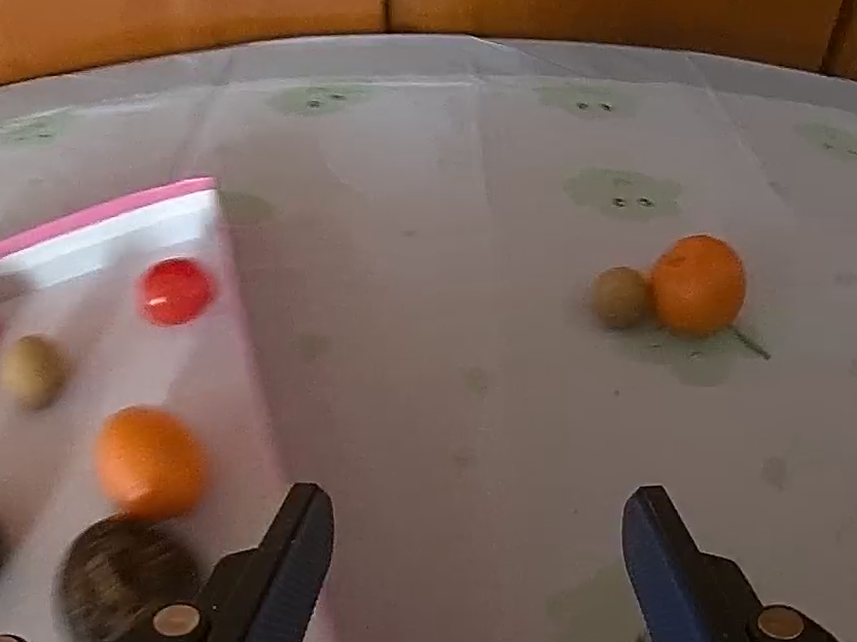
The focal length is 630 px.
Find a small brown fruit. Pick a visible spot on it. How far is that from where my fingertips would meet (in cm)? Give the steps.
Where the fingertips would meet: pixel (474, 494), depth ≈ 13.1 cm
Small brown fruit: pixel (620, 297), depth ≈ 24.7 cm
Ahead = object depth - fingertip depth = 24.7 - 13.1 = 11.6 cm
Right of the fingertips ≈ 5.8 cm
Down from the fingertips ≈ -4.7 cm
Total distance = √(ahead² + right² + down²) = √(11.6² + 5.8² + (-4.7)²) = 13.8 cm
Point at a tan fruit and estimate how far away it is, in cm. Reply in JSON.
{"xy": [31, 371], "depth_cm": 19.4}
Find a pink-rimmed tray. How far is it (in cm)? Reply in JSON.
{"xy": [70, 236], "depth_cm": 23.9}
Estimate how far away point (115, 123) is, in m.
0.340
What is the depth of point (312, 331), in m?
0.242
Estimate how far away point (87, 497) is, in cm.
18.3
